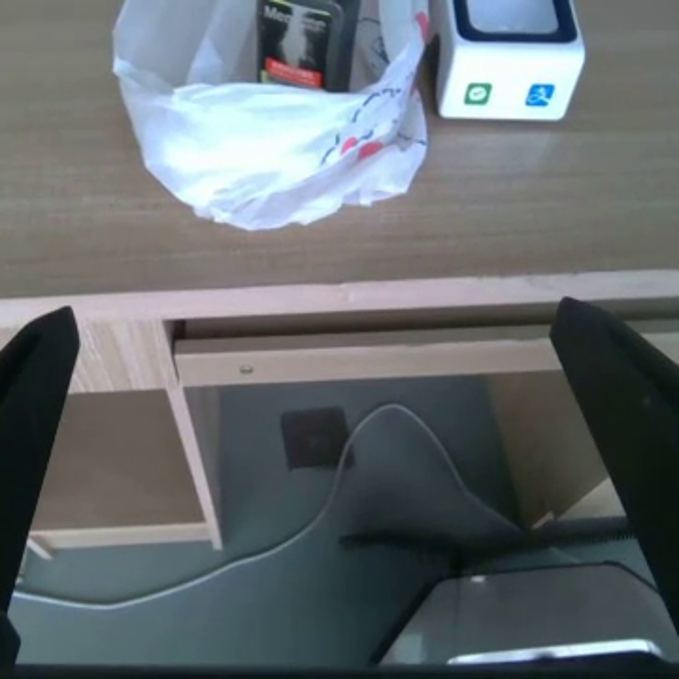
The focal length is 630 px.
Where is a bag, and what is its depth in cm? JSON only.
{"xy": [274, 153], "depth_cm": 37.0}
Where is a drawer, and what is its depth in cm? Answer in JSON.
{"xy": [408, 349], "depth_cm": 49.2}
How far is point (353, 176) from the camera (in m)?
0.390
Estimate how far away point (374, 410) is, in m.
1.124
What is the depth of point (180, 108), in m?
0.357
